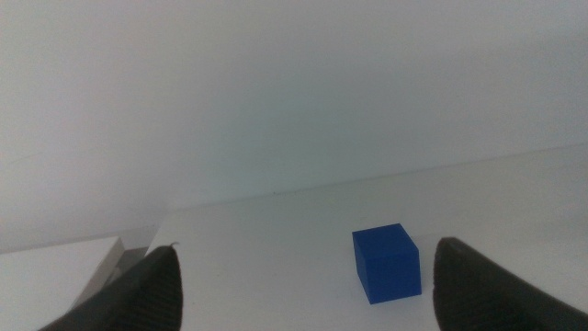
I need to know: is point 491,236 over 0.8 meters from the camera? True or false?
false

